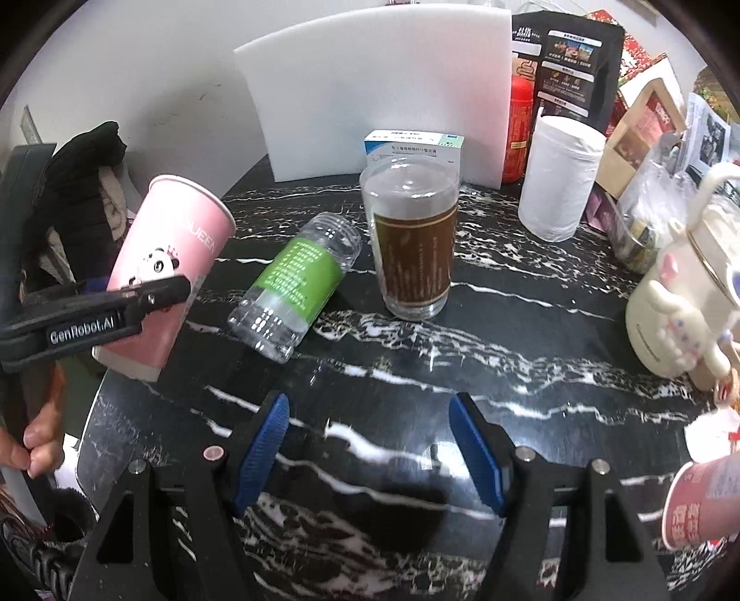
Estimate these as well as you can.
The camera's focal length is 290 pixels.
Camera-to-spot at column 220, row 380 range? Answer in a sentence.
The estimated depth of the spot at column 220, row 380 from the camera is 23 centimeters.
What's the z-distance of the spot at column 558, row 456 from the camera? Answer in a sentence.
From the viewpoint of this photo, the spot at column 558, row 456 is 15 centimeters away.
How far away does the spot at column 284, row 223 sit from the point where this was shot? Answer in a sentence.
The estimated depth of the spot at column 284, row 223 from the camera is 34 centimeters.
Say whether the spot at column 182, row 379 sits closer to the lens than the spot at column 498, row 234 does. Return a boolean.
true
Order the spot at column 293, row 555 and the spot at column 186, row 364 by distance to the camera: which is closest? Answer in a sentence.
Weighing the spot at column 293, row 555 against the spot at column 186, row 364 for camera distance, the nearer is the spot at column 293, row 555.
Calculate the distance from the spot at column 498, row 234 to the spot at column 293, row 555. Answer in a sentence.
The 3D distance between the spot at column 498, row 234 and the spot at column 293, row 555 comes to 35 centimeters.
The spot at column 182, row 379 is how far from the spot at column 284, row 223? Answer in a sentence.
The Euclidean distance from the spot at column 284, row 223 to the spot at column 182, row 379 measures 23 centimeters.
